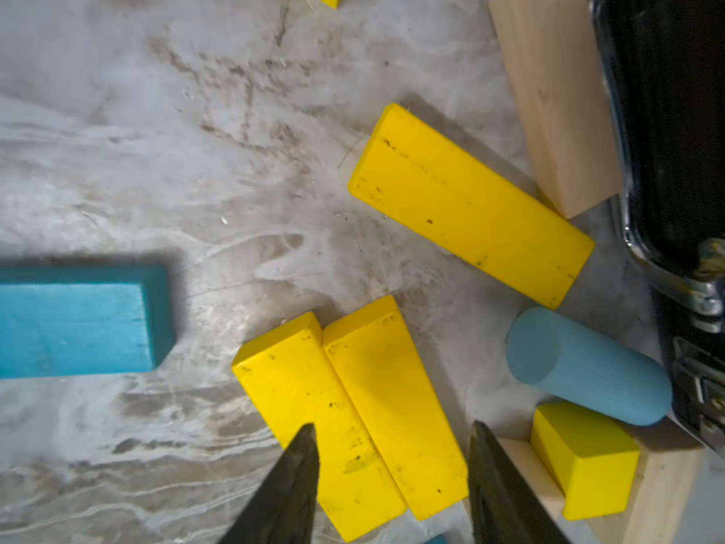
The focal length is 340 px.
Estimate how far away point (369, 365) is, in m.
0.122
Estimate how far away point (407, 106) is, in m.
0.116
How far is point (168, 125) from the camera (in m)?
0.104
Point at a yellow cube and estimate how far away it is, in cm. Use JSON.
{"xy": [588, 455], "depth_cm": 13.4}
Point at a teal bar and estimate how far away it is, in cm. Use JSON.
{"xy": [11, 322], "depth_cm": 9.7}
